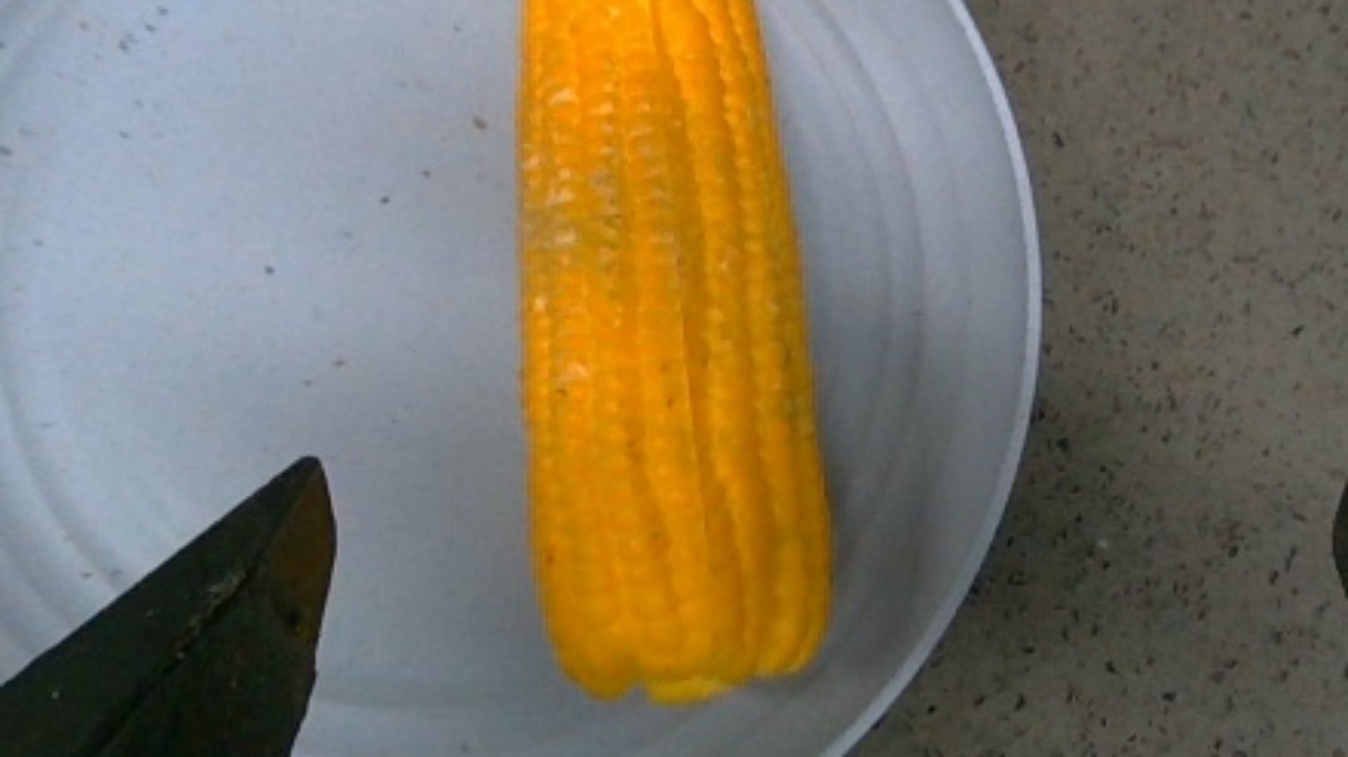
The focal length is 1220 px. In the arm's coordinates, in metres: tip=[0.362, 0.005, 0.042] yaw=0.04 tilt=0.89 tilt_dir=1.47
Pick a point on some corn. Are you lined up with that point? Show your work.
Corn: at (666, 369)
Going straight down, the gripper lands at: (656, 568)
Error right in the image ~ 0.000 m
Error up in the image ~ 0.030 m
Image right, in the arm's axes = (cos(yaw), sin(yaw)) = (cos(0.04), sin(0.04)) = (0.999, 0.040)
Image up, in the arm's axes = (-sin(yaw), cos(yaw)) = (-0.040, 0.999)
Move = error right * image right + error up * image up = 0.000 * (0.999, 0.040) + 0.030 * (-0.040, 0.999) = (-0.001, 0.030) m
Goal = tip + move = (0.362, 0.005) + (-0.001, 0.030) = (0.361, 0.035) m
Distance to move = sqrt((-0.001)**2 + 0.030**2) = 0.030 m
Lined up (within 0.02 m)? 0.030 >= 0.02, so no
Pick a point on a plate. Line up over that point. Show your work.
Plate: at (121, 203)
Going straight down, the gripper lands at: (656, 568)
Error right in the image ~ -0.097 m
Error up in the image ~ 0.065 m
Image right, in the arm's axes = (cos(yaw), sin(yaw)) = (cos(0.04), sin(0.04)) = (0.999, 0.040)
Image up, in the arm's axes = (-sin(yaw), cos(yaw)) = (-0.040, 0.999)
Move = error right * image right + error up * image up = -0.097 * (0.999, 0.040) + 0.065 * (-0.040, 0.999) = (-0.100, 0.061) m
Goal = tip + move = (0.362, 0.005) + (-0.100, 0.061) = (0.262, 0.066) m
Distance to move = sqrt((-0.100)**2 + 0.061**2) = 0.117 m
Already lined up (within 0.02 m)? 0.117 >= 0.02, so no
